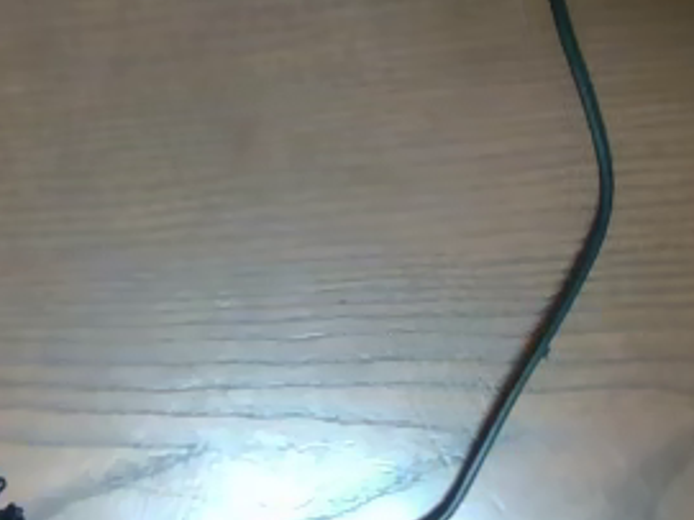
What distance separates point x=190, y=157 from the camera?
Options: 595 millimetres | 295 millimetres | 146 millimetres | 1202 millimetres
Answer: 295 millimetres
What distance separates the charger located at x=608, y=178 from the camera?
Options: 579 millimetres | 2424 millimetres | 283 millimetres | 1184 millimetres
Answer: 283 millimetres
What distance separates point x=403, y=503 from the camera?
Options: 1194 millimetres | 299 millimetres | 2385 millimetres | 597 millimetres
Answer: 299 millimetres
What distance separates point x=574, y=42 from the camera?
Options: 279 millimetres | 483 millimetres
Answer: 279 millimetres
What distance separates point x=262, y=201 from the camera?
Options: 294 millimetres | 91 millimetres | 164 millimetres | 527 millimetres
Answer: 294 millimetres
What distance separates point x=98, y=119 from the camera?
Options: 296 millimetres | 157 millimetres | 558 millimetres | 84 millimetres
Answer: 296 millimetres
